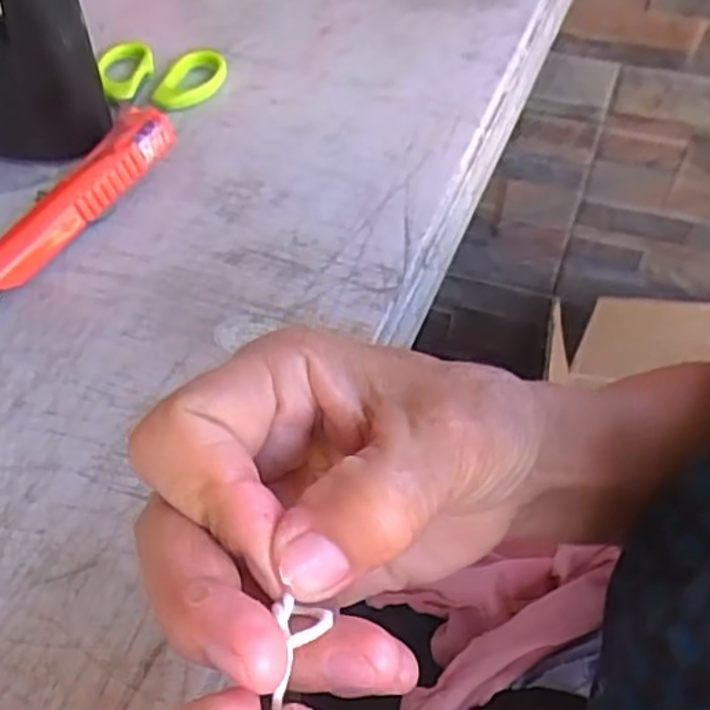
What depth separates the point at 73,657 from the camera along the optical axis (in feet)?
0.760

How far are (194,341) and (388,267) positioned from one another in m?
0.096

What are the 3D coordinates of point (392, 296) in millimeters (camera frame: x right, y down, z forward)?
(16, -23, 355)

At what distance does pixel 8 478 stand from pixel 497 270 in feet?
2.753

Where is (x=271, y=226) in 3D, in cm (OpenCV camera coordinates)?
(-4.0, -5.7, 37.9)

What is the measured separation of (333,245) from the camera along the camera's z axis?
1.225 feet

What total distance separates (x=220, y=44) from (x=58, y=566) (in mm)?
355

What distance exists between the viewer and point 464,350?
1123 millimetres

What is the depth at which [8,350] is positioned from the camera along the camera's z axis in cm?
32.3

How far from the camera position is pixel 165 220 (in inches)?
14.96

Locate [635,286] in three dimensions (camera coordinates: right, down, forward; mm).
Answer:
(343, -73, 1000)

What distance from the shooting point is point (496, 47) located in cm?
49.3

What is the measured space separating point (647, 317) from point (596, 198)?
146 millimetres

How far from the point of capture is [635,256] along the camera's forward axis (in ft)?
3.175

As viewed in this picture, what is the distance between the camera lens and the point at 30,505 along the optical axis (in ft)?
0.884

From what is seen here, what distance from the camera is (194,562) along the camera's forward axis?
5.90 inches

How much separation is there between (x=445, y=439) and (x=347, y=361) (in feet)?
0.114

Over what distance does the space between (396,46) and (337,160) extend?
0.356ft
